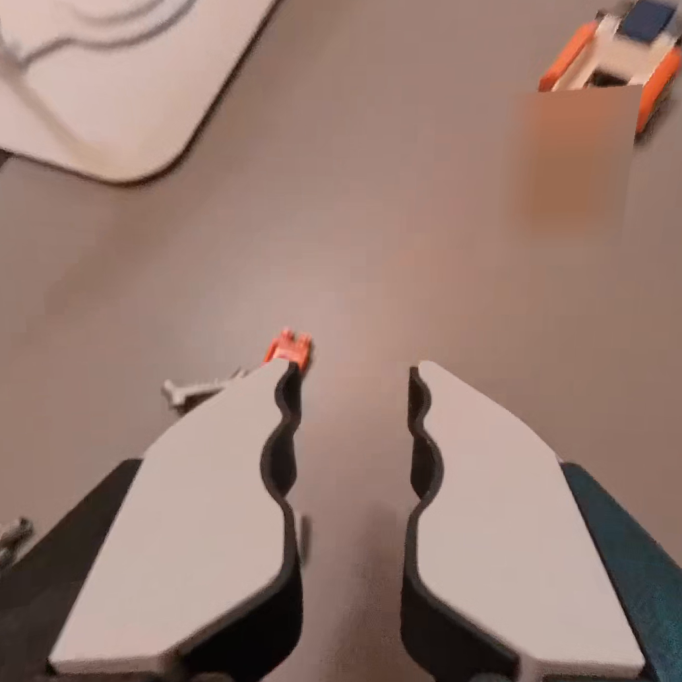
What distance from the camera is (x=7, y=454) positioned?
8.57 inches

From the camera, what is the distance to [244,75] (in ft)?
0.95

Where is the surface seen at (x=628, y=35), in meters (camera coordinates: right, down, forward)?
(0.123, -0.127, 0.241)

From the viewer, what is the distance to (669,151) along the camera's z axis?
233mm

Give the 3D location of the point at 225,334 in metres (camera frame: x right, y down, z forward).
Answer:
(-0.049, 0.000, 0.227)

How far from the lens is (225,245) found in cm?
24.7

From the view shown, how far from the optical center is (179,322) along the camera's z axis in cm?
23.3

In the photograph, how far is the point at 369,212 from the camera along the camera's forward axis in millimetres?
243

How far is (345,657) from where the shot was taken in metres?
0.17

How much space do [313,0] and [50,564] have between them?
1.022 feet

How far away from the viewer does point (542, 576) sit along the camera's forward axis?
0.225 feet

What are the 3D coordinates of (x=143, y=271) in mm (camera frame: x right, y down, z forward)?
(-89, -28, 247)

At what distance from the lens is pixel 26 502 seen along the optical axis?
0.682ft
